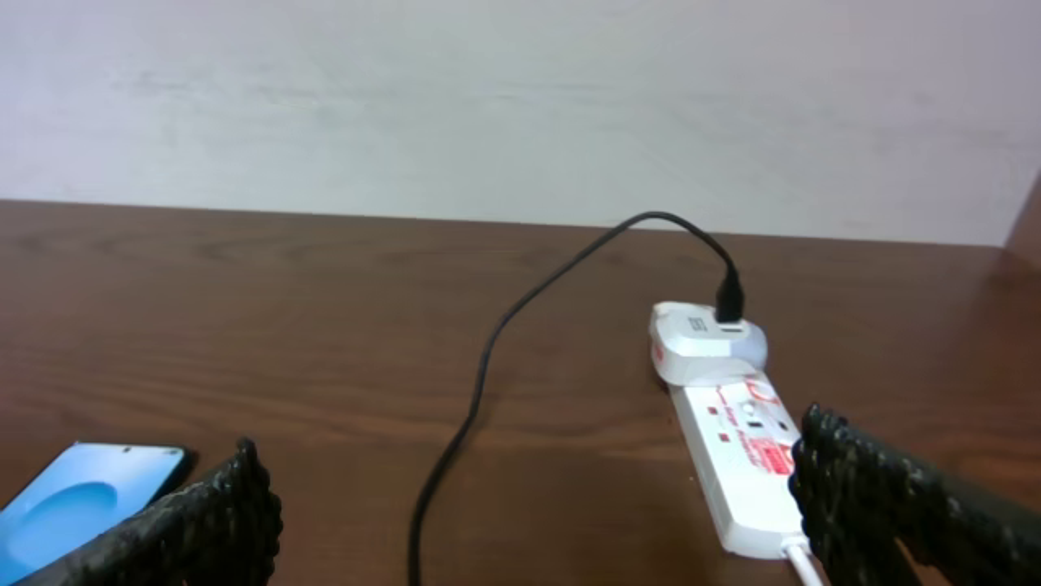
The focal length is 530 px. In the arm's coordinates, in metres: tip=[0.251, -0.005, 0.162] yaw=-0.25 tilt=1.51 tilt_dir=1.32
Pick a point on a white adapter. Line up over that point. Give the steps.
White adapter: at (706, 352)
Spot straight below the gripper: below the image
Offset right in the image ≈ 0.123 m
Offset up in the image ≈ 0.205 m
Image right, in the arm's axes = (cos(yaw), sin(yaw)) = (cos(-0.25), sin(-0.25)) = (0.969, -0.247)
Image up, in the arm's axes = (-sin(yaw), cos(yaw)) = (0.247, 0.969)
Move = offset right * image right + offset up * image up = 0.123 * (0.969, -0.247) + 0.205 * (0.247, 0.969) = (0.170, 0.168) m
New position = tip + move = (0.251, -0.005) + (0.170, 0.168) = (0.421, 0.163) m
Distance to move = sqrt(0.170^2 + 0.168^2) = 0.239 m
Lined up before moving (within 0.02 m)? 0.239 >= 0.02, so no
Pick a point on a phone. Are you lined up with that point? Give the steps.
Phone: at (103, 479)
Spot straight below the gripper: below the image
Offset right in the image ≈ -0.218 m
Offset up in the image ≈ 0.136 m
Image right, in the arm's axes = (cos(yaw), sin(yaw)) = (cos(-0.25), sin(-0.25)) = (0.969, -0.247)
Image up, in the arm's axes = (-sin(yaw), cos(yaw)) = (0.247, 0.969)
Move = offset right * image right + offset up * image up = -0.218 * (0.969, -0.247) + 0.136 * (0.247, 0.969) = (-0.178, 0.186) m
New position = tip + move = (0.251, -0.005) + (-0.178, 0.186) = (0.073, 0.181) m
Distance to move = sqrt((-0.178)^2 + 0.186^2) = 0.257 m
Lined up (within 0.02 m)? 0.257 >= 0.02, so no
